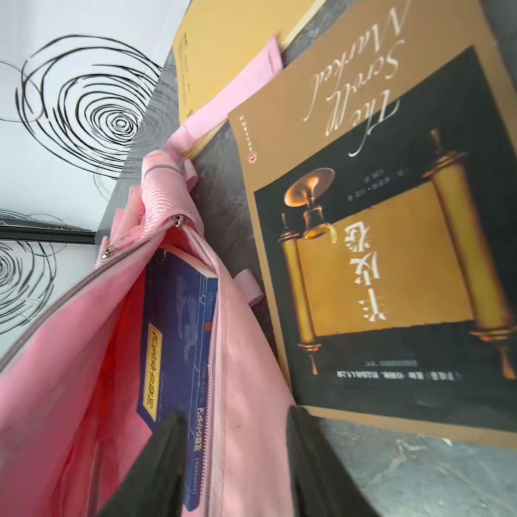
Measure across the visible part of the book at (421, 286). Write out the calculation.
Real span ≈ 20.8 cm
Edges: (320, 37), (486, 443)
Apparent span = sqrt((486 - 320)^2 + (443 - 37)^2) = 439 px
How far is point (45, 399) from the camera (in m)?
0.185
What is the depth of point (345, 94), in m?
0.163
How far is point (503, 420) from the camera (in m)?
0.106
